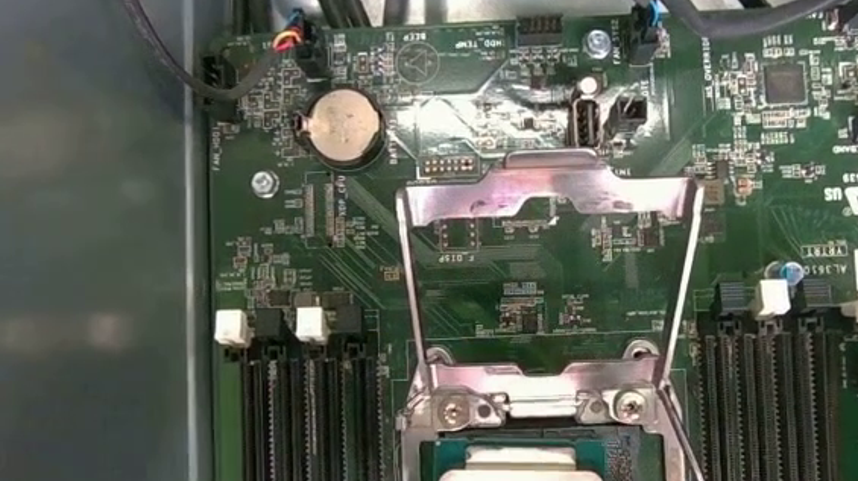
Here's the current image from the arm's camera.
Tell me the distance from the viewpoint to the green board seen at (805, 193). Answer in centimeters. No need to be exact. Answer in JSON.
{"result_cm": 16}
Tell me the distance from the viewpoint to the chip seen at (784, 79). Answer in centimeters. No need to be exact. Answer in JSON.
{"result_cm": 17}
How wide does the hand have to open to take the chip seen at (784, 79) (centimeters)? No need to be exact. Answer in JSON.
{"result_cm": 1}
